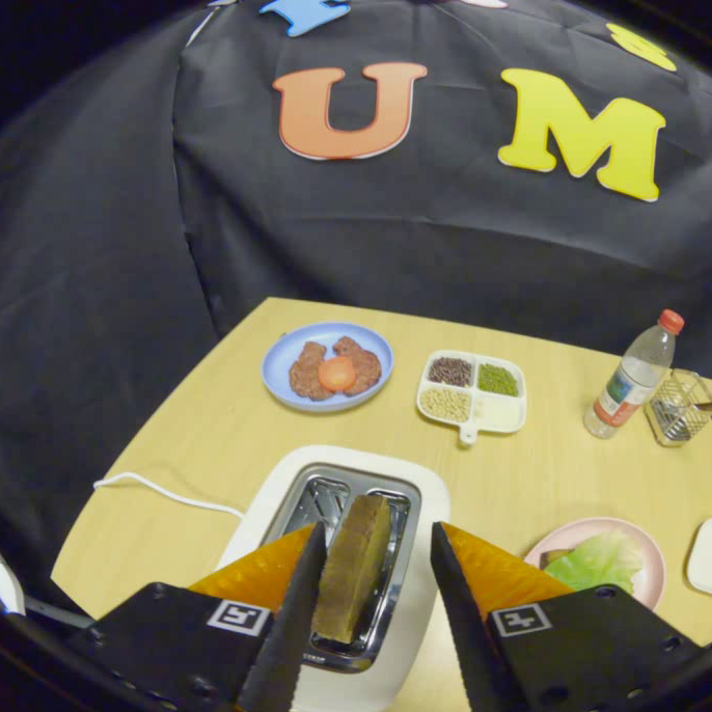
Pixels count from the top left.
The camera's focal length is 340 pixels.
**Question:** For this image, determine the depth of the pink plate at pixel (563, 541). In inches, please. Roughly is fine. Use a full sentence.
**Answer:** Looking through the camera, the pink plate at pixel (563, 541) is about 12 in away.

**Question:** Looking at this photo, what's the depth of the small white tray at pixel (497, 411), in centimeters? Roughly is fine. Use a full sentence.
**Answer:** Looking through the camera, the small white tray at pixel (497, 411) is about 46 cm away.

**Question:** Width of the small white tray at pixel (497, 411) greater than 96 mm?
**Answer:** Yes.

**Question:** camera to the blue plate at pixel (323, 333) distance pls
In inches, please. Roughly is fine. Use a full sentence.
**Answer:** The estimated depth of the blue plate at pixel (323, 333) from the camera is 22 in.

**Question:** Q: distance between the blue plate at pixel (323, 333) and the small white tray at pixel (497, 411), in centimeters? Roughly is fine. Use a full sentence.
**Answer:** Taking depth into account, the blue plate at pixel (323, 333) and the small white tray at pixel (497, 411) are 32 cm apart.

